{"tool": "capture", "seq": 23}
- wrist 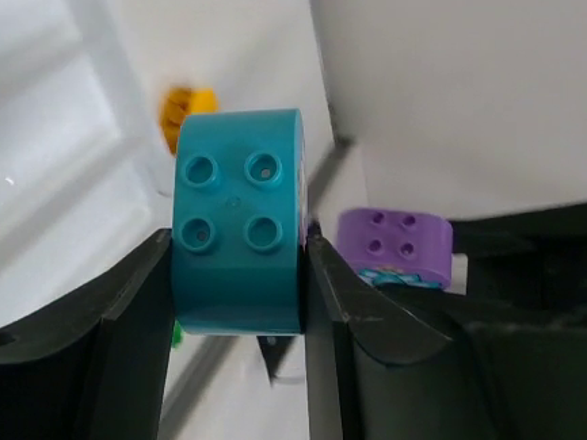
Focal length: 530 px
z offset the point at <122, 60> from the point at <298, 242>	21.5 cm.
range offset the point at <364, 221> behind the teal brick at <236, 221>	15.5 cm.
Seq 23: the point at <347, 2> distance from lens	72.0 cm.
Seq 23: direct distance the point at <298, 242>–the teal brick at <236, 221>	1.7 cm.
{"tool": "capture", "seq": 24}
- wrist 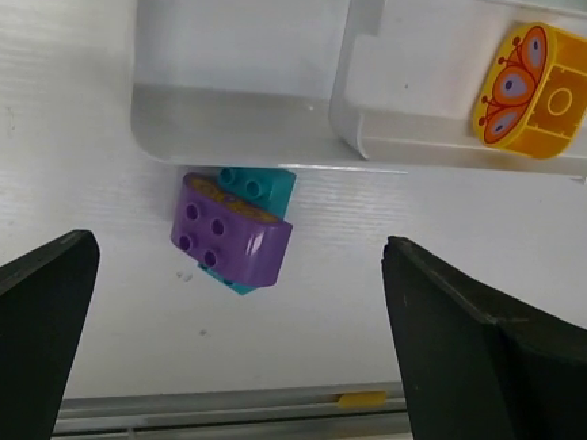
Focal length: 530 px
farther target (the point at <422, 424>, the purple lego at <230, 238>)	The purple lego at <230, 238>.
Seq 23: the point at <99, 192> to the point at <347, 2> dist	48.7 cm.
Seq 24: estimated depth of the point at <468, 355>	9.3 cm.
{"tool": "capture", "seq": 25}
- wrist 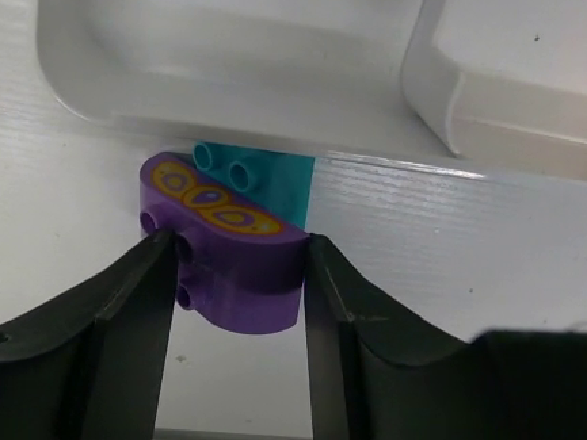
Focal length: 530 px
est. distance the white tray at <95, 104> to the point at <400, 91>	9.5 cm.
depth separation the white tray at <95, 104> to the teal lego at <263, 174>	2.9 cm.
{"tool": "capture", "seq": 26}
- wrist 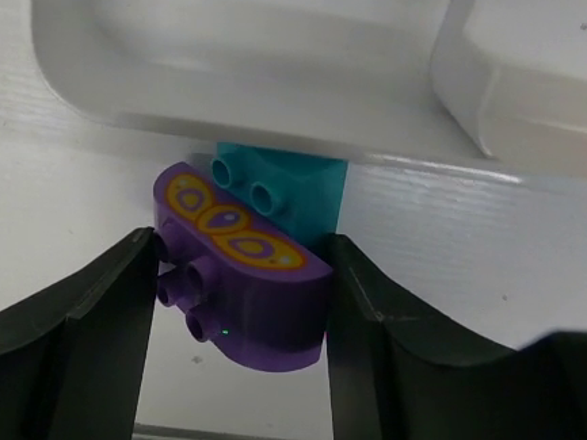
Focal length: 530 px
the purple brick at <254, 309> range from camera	11.7 cm.
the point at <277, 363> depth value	12.5 cm.
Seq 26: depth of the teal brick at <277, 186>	13.1 cm.
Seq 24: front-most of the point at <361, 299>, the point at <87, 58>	The point at <87, 58>.
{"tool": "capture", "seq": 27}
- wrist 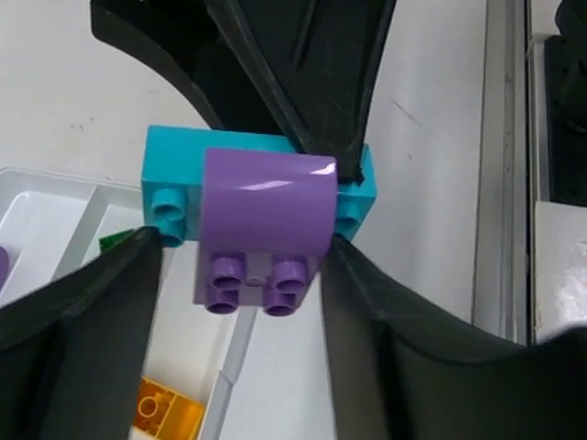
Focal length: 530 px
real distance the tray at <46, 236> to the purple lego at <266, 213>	41.5 cm.
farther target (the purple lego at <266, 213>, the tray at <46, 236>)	The tray.
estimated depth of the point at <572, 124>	47.4 cm.
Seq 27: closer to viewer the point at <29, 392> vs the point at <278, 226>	The point at <29, 392>.
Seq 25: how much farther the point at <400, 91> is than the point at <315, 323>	5.5 cm.
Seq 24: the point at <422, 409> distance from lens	11.9 cm.
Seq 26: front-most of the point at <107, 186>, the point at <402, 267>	The point at <107, 186>.
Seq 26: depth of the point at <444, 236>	19.2 cm.
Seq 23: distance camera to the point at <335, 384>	7.6 cm.
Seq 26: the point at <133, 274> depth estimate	10.8 cm.
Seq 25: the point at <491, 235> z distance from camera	21.1 cm.
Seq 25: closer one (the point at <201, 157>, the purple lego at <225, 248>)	The purple lego at <225, 248>.
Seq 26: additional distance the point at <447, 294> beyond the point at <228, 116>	8.2 cm.
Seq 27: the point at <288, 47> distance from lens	15.2 cm.
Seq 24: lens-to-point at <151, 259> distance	28.1 cm.
